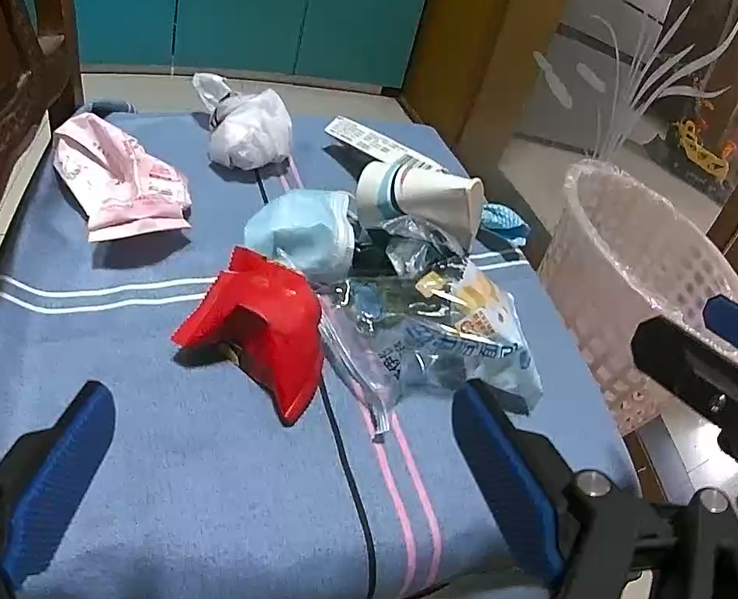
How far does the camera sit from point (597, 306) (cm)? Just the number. 37.9
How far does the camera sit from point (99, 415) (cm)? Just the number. 9.4
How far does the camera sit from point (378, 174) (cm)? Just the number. 32.7
